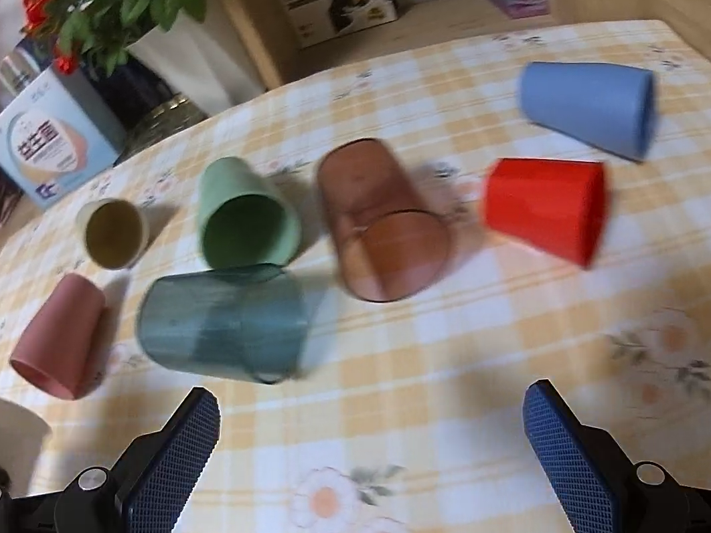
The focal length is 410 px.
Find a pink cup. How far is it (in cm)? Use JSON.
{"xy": [52, 351], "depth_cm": 26.5}
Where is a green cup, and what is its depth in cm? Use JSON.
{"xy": [246, 224], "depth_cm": 31.7}
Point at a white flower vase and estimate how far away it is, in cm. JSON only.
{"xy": [205, 61], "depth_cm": 45.5}
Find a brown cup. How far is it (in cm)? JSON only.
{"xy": [391, 245], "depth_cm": 22.5}
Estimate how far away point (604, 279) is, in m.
0.218
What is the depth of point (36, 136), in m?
0.549
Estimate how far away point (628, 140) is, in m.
0.233
